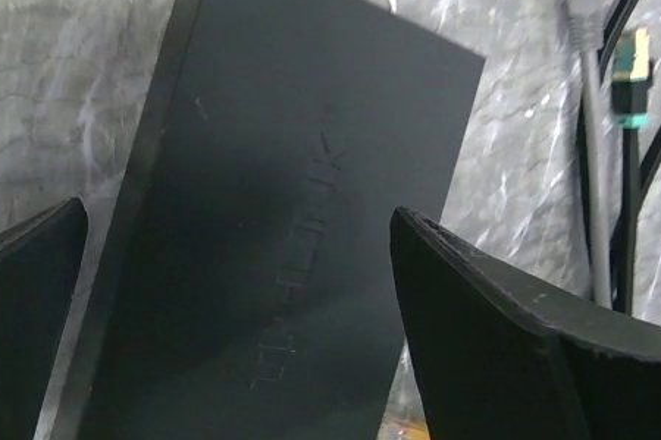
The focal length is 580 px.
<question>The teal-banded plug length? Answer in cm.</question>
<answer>Approximately 4 cm.</answer>
